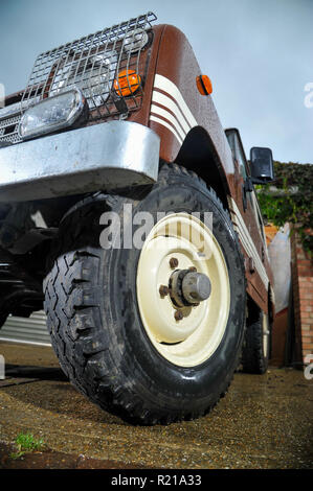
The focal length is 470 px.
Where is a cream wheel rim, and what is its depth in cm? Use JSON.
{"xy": [162, 309], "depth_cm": 136.5}
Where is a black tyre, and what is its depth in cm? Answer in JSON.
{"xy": [126, 318], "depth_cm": 117.5}
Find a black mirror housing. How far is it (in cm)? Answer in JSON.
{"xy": [262, 165], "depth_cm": 241.1}
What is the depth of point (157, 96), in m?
1.30
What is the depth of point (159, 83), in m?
1.32
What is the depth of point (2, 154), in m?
1.21
